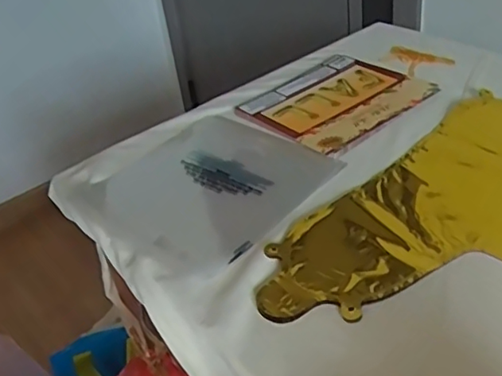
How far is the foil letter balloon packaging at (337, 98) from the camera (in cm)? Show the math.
Opposite edges: (235, 111), (438, 89)
True span ≈ 25.3 cm
Apparent span = sqrt((438 - 235)^2 + (111 - 89)^2) = 204 px
Focal length ≈ 570 px
Depth = focal length * true span / apparent span = 570 * 25.3 / 204 = 70.7 cm
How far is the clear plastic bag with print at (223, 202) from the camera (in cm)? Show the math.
Opposite edges: (104, 213), (343, 163)
True span ≈ 25.3 cm
Apparent span = sqrt((343 - 104)^2 + (213 - 163)^2) = 244 px
Depth = focal length * true span / apparent span = 570 * 25.3 / 244 = 59.1 cm
